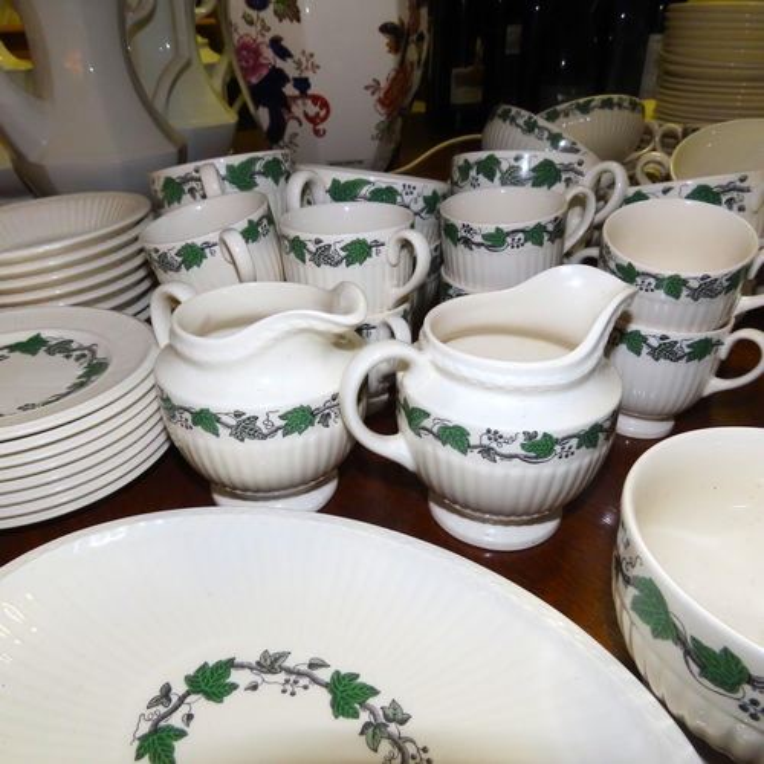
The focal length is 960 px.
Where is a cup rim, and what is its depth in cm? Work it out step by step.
Pixel: (685, 207)
Opposite edges: (602, 228), (758, 242)
Apparent size = sqrt((758 - 602)^2 + (242 - 228)^2) = 157 px
Physical size: about 7.9 cm
Depth = focal length * physical size / apparent size = 960 * 7.9 / 157 = 48.3 cm
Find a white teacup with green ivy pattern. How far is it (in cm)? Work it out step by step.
Pixel: (541, 174)
Opposite edges: (451, 165), (628, 184)
Apparent size = sqrt((628 - 451)^2 + (184 - 165)^2) = 178 px
Physical size: about 10.7 cm
Depth = focal length * physical size / apparent size = 960 * 10.7 / 178 = 57.7 cm
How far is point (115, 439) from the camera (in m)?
0.438
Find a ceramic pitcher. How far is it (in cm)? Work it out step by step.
Pixel: (505, 404)
Opposite edges: (431, 511), (596, 269)
Apparent size = sqrt((596 - 431)^2 + (511 - 269)^2) = 293 px
Physical size: about 12.4 cm
Depth = focal length * physical size / apparent size = 960 * 12.4 / 293 = 40.6 cm
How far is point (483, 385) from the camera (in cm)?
39.3
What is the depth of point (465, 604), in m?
0.367
